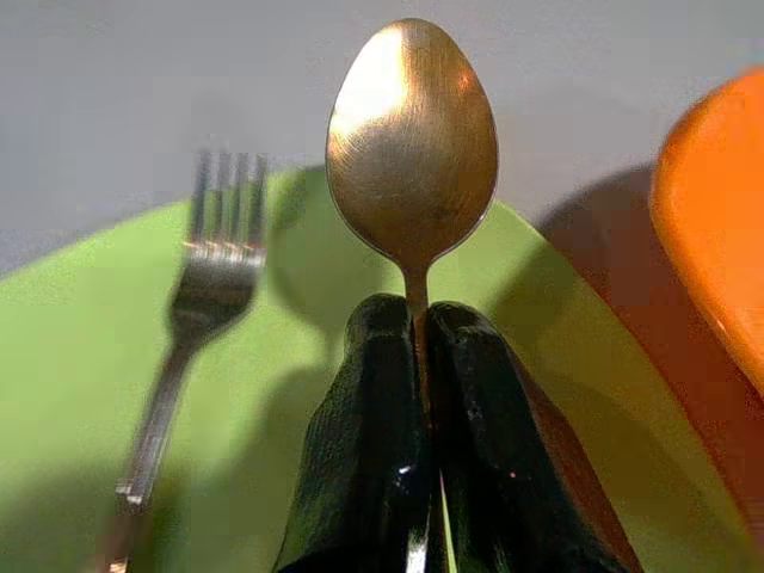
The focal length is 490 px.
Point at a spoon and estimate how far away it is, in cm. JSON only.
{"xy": [412, 160], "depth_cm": 11.3}
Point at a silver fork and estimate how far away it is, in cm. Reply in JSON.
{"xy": [223, 247], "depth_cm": 13.3}
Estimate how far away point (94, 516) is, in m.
0.100
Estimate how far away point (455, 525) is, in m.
0.071
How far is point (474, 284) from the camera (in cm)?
12.5
